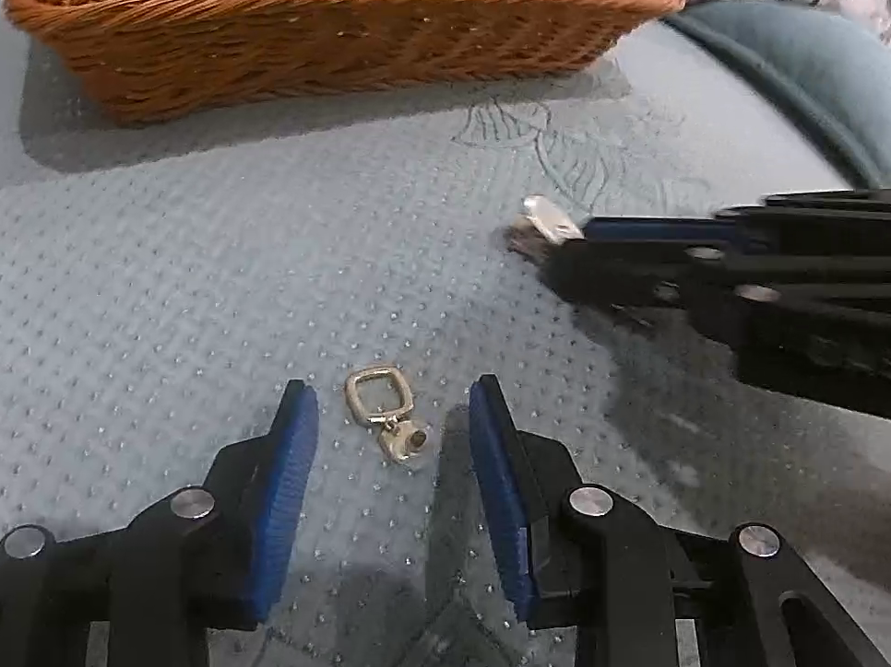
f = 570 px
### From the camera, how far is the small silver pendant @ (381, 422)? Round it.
Relative to the camera, the small silver pendant @ (381, 422) sits at a depth of 5 inches.

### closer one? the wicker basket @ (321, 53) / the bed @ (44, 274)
Depth-wise, of the wicker basket @ (321, 53) and the bed @ (44, 274), the nearer is the bed.

